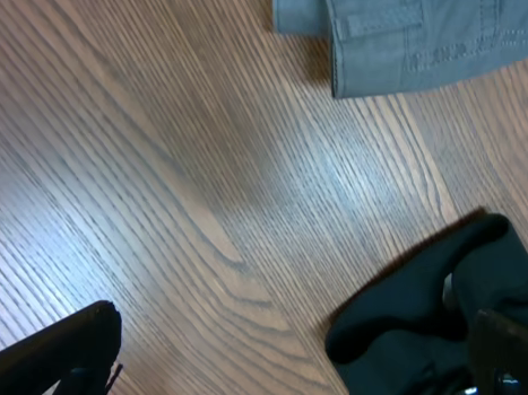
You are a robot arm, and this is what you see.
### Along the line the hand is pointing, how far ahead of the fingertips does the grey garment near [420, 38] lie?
13.8 centimeters.

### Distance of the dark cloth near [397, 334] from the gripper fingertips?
21.4 centimeters.

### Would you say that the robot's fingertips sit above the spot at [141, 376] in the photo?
Yes.

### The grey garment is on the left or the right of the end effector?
Right.

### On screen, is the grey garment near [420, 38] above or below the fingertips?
Above.

